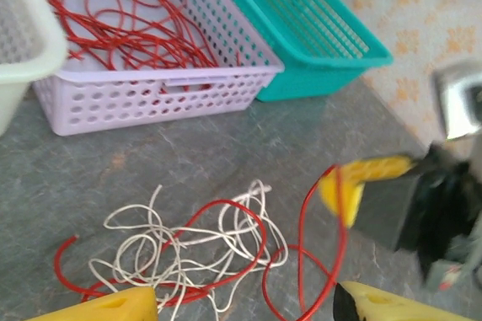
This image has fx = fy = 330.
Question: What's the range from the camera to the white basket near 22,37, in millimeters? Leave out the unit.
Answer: 232

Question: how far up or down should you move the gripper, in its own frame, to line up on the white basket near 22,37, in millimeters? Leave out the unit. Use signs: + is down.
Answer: -60

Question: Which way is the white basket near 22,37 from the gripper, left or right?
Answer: left

